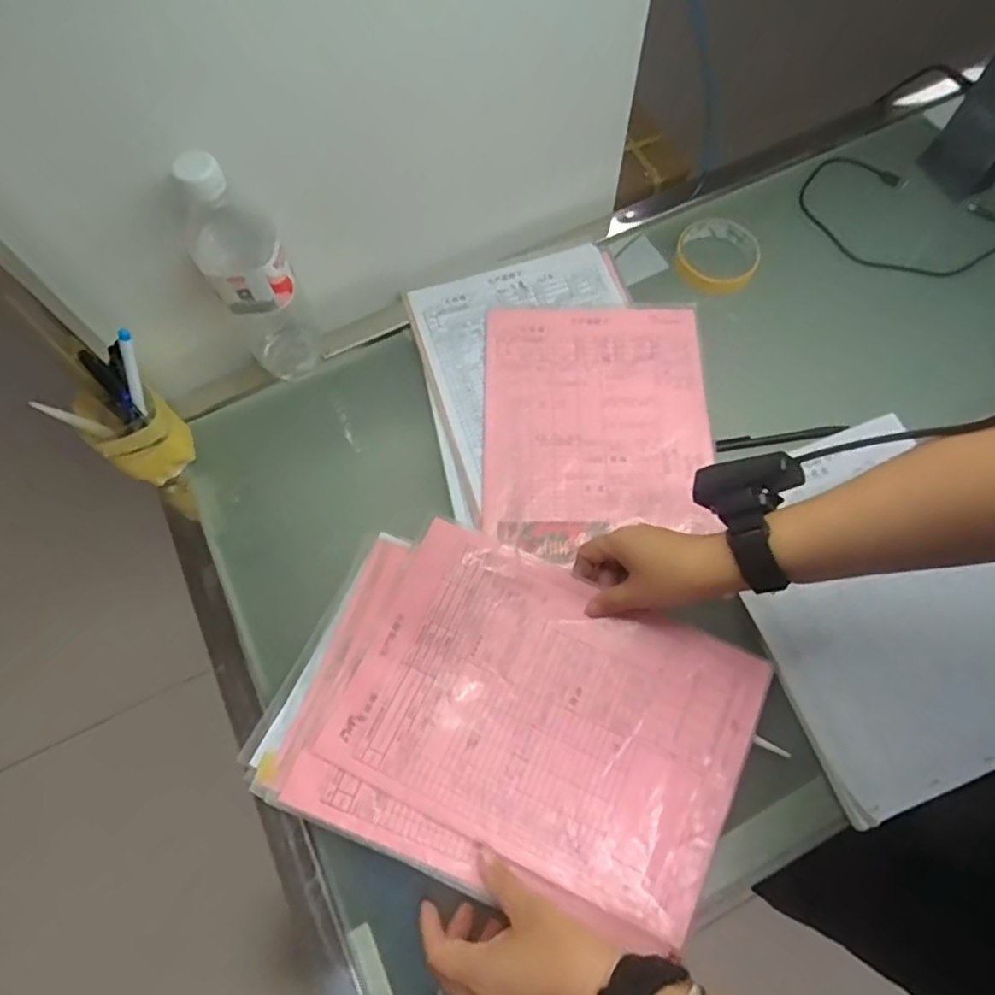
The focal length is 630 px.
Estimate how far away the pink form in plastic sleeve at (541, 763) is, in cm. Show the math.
Opposite edges: (362, 660), (723, 825)
Real span: about 31.3 cm
Span in pixels = sqrt((723 - 362)^2 + (825 - 660)^2) = 397 px
Distance from the camera = focal length * real span / span in pixels = 630 * 31.3 / 397 = 49.7 cm
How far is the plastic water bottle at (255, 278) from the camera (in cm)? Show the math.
Opposite edges: (177, 156), (315, 368)
Real span: about 21.6 cm
Span in pixels = sqrt((315 - 177)^2 + (368 - 156)^2) = 253 px
Distance from the camera = focal length * real span / span in pixels = 630 * 21.6 / 253 = 53.8 cm
